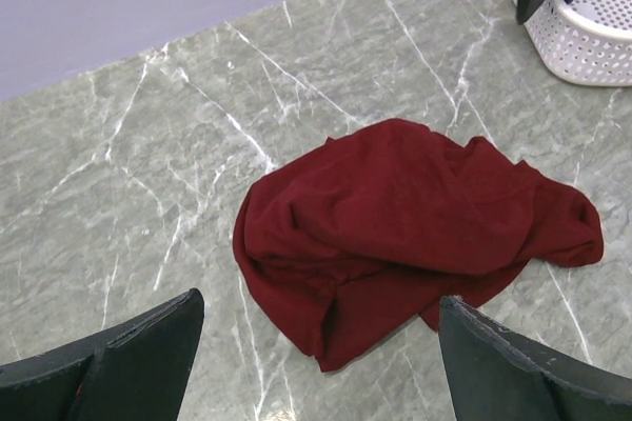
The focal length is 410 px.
In this picture, the red cloth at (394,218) is left of the gripper or right?
=> right
